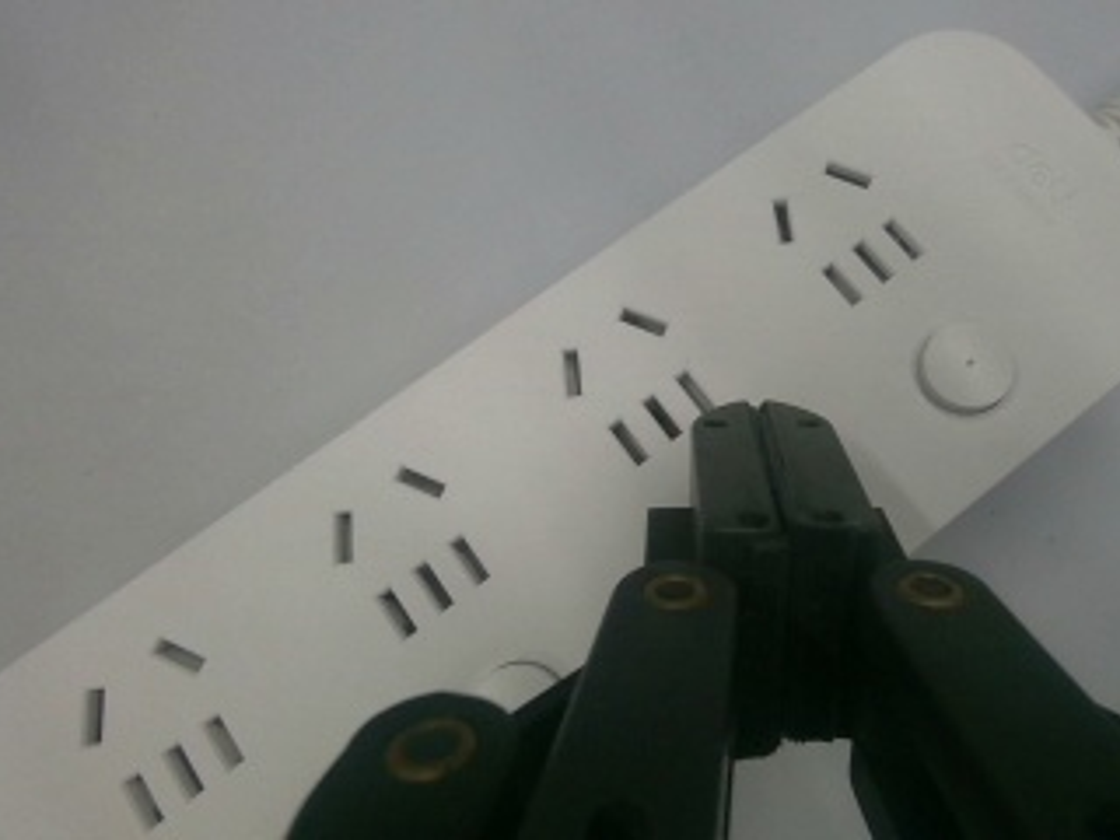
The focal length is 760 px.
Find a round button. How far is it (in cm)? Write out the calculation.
Location: (967, 369)
Edges: (929, 337), (996, 404)
Size in pixels = sqrt((996 - 929)^2 + (404 - 337)^2) = 95 px
True size: about 1.4 cm
Distance = focal length * true size / size in pixels = 760 * 1.4 / 95 = 11.2 cm
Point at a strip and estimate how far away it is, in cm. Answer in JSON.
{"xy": [456, 456], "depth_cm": 11.7}
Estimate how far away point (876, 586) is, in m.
0.071
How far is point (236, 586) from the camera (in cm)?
11.4
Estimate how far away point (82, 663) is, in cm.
11.2
